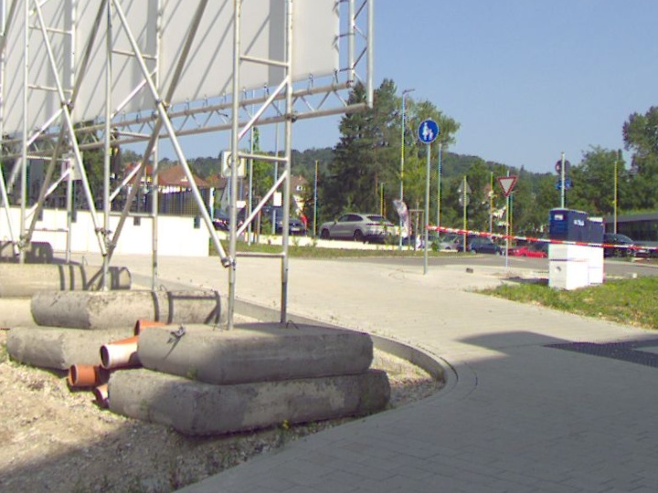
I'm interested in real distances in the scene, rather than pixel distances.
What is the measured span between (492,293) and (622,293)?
2.80 metres

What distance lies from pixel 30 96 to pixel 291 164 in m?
4.38

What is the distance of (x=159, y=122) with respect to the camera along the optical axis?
321 inches

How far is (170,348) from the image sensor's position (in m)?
6.36

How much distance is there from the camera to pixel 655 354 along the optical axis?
32.4ft

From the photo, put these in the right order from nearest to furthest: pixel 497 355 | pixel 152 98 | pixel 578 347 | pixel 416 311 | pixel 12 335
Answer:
pixel 12 335 < pixel 152 98 < pixel 497 355 < pixel 578 347 < pixel 416 311

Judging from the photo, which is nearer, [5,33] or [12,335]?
[12,335]

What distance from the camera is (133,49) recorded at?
852cm

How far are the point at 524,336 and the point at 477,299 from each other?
240 centimetres

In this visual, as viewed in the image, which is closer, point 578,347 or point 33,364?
point 33,364

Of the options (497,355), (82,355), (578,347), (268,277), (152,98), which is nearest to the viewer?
(82,355)

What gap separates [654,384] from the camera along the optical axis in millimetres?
8270

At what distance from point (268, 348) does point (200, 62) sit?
2.83m

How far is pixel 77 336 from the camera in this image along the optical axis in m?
6.95

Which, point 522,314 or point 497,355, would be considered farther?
point 522,314

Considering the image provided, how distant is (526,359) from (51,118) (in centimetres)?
538

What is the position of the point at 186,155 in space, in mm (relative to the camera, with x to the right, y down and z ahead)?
(-1096, -673, 6916)

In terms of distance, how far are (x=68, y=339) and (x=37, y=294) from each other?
0.95 m

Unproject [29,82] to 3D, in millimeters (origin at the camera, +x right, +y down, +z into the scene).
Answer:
(-3027, -1605, 8827)

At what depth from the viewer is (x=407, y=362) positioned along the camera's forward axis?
928 cm

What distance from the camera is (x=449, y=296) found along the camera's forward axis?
12811 millimetres

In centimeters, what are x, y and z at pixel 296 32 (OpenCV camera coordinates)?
(-26, -160, 705)

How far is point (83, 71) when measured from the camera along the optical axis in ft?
30.0
